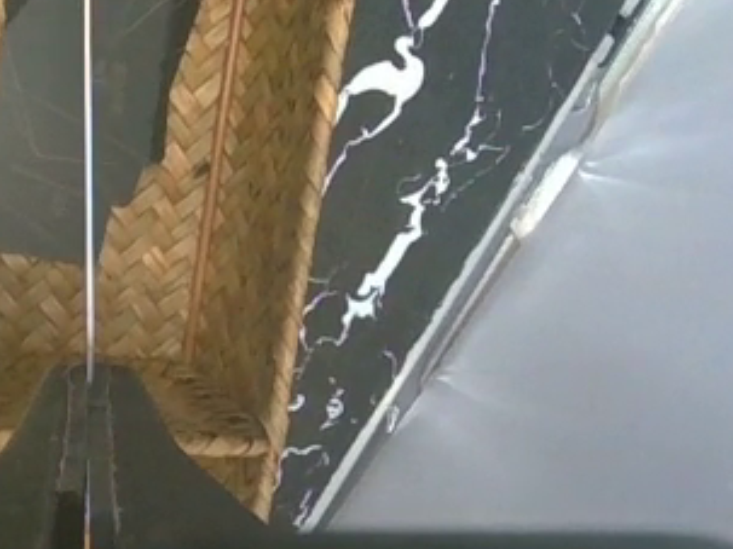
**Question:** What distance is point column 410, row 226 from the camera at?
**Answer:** Estimated at 34.7 cm.

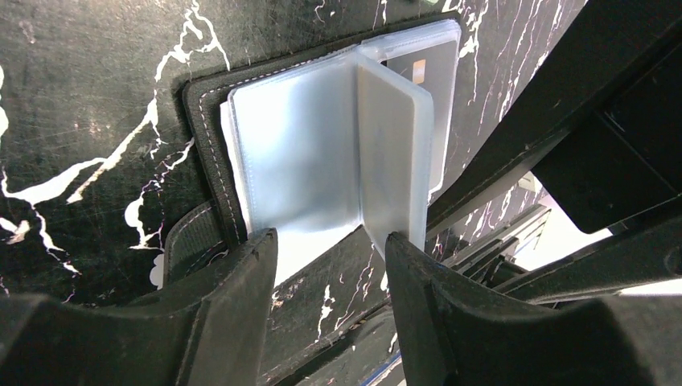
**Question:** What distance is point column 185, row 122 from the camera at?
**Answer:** Estimated at 11.0 cm.

